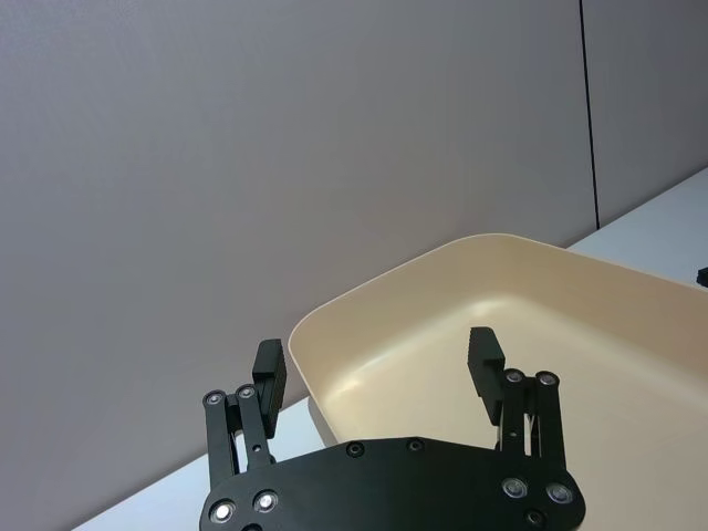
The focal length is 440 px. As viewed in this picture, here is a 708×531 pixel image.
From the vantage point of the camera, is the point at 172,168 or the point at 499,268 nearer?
the point at 172,168

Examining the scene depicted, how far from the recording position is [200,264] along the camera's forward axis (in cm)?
35.1

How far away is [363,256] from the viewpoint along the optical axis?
0.42 m

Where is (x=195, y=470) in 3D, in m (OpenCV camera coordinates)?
(-0.141, 0.185, 0.379)

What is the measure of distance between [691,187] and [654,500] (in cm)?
52.4

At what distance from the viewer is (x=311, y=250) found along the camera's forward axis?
15.50 inches

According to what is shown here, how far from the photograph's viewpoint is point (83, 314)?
319 millimetres

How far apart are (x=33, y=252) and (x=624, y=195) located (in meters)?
0.66

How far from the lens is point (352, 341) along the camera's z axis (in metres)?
0.42

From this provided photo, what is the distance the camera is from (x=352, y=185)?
1.298ft

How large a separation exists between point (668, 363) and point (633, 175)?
34.8 centimetres

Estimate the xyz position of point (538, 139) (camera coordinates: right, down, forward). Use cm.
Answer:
(20.5, -13.4, 48.8)

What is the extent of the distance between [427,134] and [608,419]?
0.28m

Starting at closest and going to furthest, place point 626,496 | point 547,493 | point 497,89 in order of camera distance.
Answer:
point 547,493
point 626,496
point 497,89

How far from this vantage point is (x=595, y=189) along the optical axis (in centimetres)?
55.5

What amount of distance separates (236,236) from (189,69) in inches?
5.06

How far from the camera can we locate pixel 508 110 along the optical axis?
1.502ft

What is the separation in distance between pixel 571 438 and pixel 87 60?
0.42m

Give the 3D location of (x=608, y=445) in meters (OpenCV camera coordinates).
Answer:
(0.173, 0.127, 0.295)

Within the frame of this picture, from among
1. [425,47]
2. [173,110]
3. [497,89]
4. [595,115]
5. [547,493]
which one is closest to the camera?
[547,493]

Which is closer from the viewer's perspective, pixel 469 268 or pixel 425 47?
pixel 425 47

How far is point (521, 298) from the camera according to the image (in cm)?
45.2

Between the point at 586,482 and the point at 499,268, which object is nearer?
the point at 586,482
